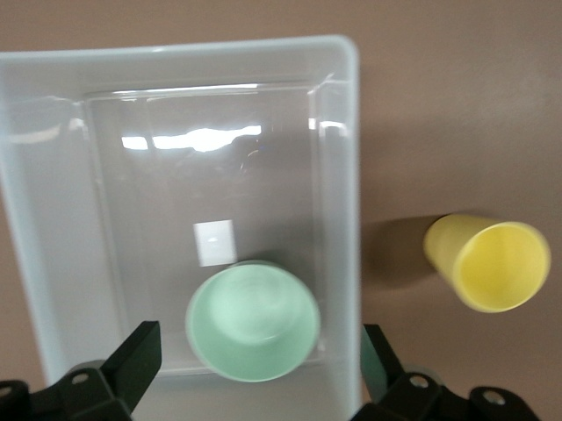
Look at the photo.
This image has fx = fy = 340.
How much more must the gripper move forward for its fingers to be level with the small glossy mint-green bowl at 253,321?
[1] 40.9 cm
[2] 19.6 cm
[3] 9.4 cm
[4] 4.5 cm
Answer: [2]
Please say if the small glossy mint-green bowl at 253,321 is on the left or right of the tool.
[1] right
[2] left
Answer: [2]
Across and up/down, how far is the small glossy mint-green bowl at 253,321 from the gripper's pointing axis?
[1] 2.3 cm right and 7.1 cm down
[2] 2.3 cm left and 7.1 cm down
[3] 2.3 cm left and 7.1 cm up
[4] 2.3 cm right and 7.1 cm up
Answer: [2]
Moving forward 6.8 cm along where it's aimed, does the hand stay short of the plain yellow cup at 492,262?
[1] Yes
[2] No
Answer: [1]
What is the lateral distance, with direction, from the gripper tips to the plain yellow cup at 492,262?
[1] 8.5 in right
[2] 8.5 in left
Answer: [1]
